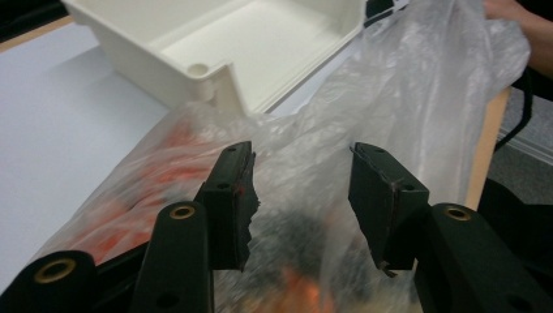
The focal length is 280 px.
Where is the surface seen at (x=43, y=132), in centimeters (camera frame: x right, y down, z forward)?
(-22.6, -2.4, 27.2)

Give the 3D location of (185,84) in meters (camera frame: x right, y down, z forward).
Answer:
(-0.072, -0.057, 0.223)

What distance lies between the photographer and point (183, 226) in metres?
0.07

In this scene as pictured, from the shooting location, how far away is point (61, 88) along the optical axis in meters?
0.31

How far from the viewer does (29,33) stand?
37.5cm

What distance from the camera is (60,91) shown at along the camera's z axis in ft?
1.01

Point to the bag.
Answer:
(393, 98)

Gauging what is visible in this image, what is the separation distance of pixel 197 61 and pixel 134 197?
227mm

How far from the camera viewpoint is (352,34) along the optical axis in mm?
370

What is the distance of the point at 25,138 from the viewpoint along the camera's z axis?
26.7cm

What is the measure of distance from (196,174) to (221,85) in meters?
0.09

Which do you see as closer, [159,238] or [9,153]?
[159,238]

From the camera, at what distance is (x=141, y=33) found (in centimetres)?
34.0

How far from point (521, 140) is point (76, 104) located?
1457mm

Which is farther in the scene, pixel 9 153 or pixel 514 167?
pixel 514 167

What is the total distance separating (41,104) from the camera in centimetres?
29.3

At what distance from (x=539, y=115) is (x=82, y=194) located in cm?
164.5

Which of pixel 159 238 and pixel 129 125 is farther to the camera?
pixel 129 125
